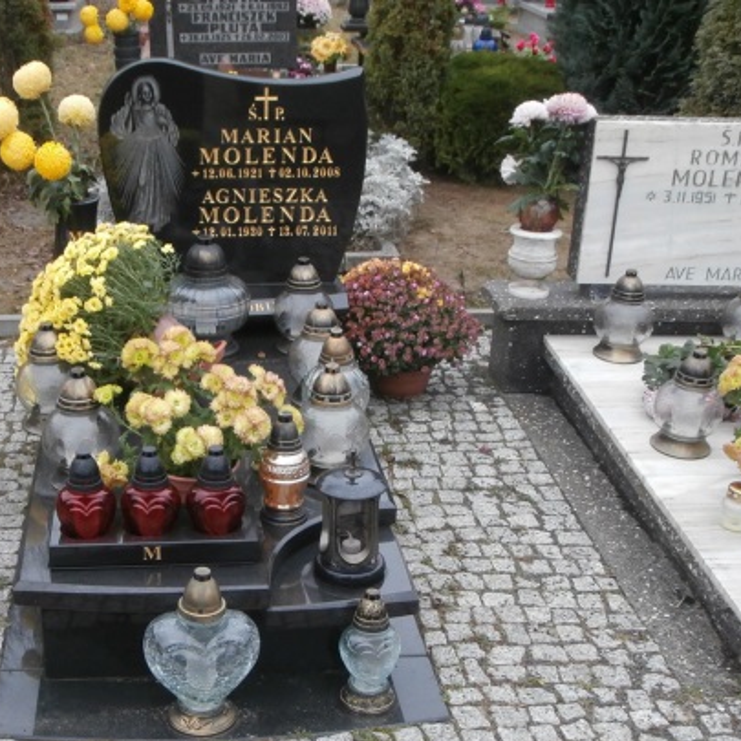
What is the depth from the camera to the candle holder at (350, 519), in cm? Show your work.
Opposite edges: (351, 453), (349, 585)
Real size across the view ≈ 27.3 cm
Apparent size = √((351 − 349)² + (585 − 453)²) = 132 px
Focal length ≈ 1280 px
Depth = focal length × real size / apparent size = 1280 × 27.3 / 132 = 264.7 cm
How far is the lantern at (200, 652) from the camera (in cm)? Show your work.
Opposite edges: (200, 566), (200, 737)
Real size across the view ≈ 33.1 cm
Apparent size = 737 − 566 = 171 px
Depth = focal length × real size / apparent size = 1280 × 33.1 / 171 = 247.8 cm
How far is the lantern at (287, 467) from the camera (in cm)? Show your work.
Opposite edges: (284, 408), (284, 525)
Real size across the view ≈ 25.0 cm
Apparent size = 525 − 408 = 117 px
Depth = focal length × real size / apparent size = 1280 × 25.0 / 117 = 273.5 cm
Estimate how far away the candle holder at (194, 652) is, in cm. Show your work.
Opposite edges: (201, 566), (201, 737)
Real size across the view ≈ 33.2 cm
Apparent size = 737 − 566 = 171 px
Depth = focal length × real size / apparent size = 1280 × 33.2 / 171 = 248.5 cm
